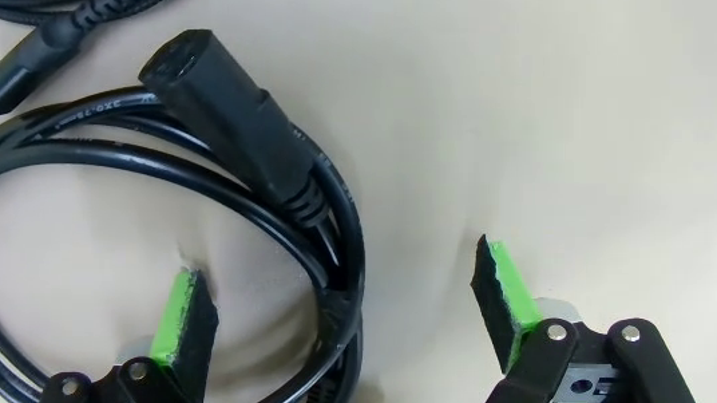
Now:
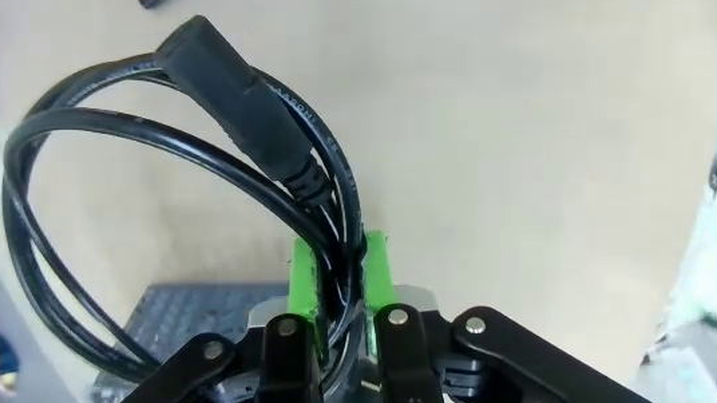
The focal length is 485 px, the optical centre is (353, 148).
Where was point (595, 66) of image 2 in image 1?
out of view
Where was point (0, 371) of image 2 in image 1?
out of view
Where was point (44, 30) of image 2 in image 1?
out of view
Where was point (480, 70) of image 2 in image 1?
[617, 252]
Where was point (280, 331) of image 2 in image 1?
on the gripper
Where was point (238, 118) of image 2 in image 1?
on the gripper
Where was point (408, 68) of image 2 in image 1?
[514, 257]
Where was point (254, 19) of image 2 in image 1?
hidden
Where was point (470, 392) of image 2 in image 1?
on the gripper
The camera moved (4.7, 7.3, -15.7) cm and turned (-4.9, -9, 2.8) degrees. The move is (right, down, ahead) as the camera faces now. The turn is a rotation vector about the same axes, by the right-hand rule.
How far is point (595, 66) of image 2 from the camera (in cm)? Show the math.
Match in image 1: out of view, so can't triangulate
Depth ~ 31.0 cm
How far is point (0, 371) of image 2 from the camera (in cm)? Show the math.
Match in image 1: out of view, so can't triangulate
Depth ~ 183.3 cm
